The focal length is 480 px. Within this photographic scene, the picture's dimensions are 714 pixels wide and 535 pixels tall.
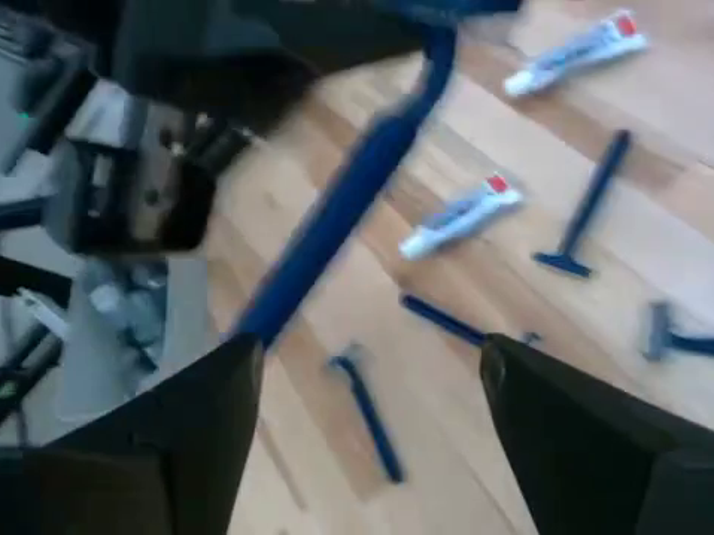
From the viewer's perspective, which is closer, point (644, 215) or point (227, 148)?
point (644, 215)

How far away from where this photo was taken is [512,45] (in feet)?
1.464

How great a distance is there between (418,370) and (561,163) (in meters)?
0.199

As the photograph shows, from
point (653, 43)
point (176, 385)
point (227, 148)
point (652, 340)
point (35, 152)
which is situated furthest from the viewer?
point (35, 152)

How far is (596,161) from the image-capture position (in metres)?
0.377

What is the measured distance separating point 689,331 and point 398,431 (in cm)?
21.0

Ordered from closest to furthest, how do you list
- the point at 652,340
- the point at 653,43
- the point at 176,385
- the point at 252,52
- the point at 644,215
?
the point at 176,385 < the point at 252,52 < the point at 652,340 < the point at 644,215 < the point at 653,43

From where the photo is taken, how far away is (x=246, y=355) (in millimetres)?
90

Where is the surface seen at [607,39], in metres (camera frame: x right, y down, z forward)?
(0.194, -0.178, 0.386)

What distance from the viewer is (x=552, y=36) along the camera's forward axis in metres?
0.428

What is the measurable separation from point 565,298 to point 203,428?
33.6 centimetres

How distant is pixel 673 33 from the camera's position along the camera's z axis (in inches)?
14.90

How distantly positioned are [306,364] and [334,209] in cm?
35.9

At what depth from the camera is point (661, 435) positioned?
0.211 ft

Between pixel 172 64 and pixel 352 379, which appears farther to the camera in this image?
pixel 352 379

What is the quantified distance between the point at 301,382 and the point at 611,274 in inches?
10.57

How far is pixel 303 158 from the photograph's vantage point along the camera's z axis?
1.758ft

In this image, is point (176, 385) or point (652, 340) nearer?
point (176, 385)

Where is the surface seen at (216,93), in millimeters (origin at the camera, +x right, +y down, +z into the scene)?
(-42, -53, 143)

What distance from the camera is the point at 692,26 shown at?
0.373m

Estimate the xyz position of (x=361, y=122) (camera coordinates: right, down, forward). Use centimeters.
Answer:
(0.4, -15.2, 50.8)

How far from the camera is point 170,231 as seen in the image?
0.175 meters

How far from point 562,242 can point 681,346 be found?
10.1 centimetres
